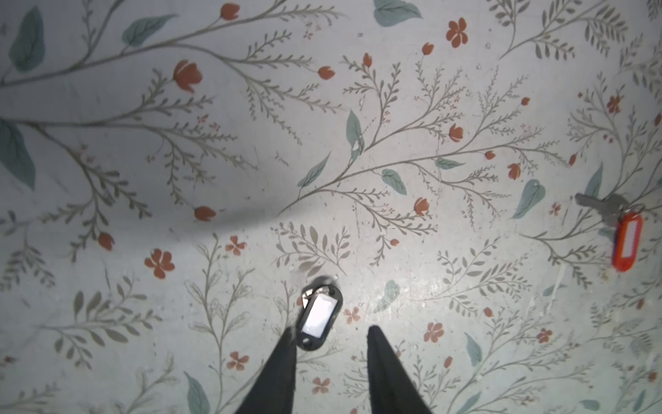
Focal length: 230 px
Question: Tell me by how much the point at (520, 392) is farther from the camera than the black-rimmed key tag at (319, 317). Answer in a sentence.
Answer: Depth difference is 0.04 m.

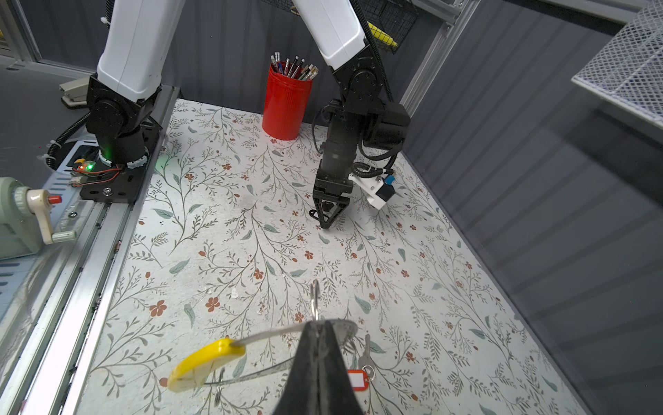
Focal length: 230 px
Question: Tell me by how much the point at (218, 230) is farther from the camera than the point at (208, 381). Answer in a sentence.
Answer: Depth difference is 0.13 m.

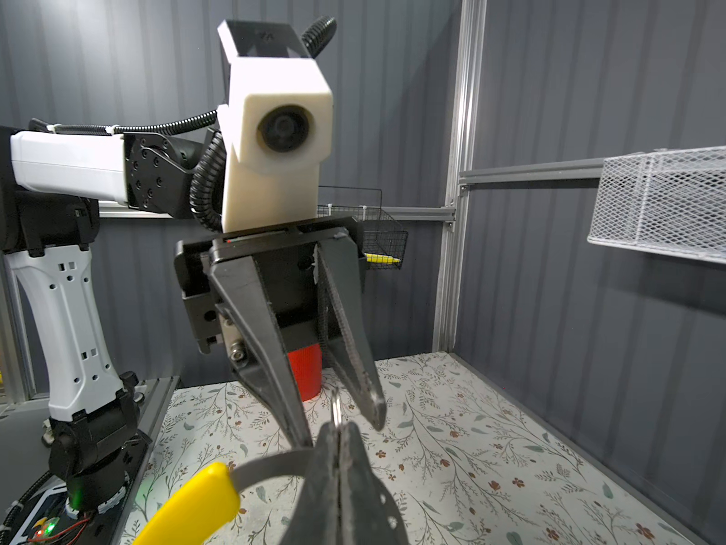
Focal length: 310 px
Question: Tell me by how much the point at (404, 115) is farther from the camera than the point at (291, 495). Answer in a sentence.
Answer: Depth difference is 0.34 m.

